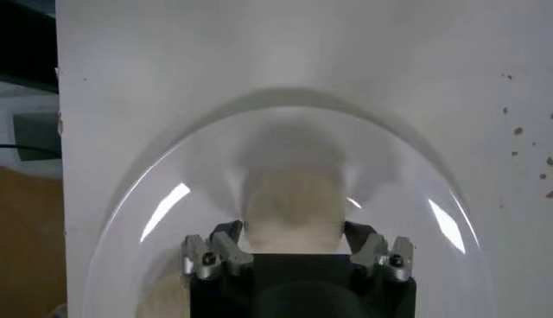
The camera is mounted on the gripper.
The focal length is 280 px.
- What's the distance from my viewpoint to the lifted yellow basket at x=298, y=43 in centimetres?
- I can't find the lifted yellow basket in this picture.
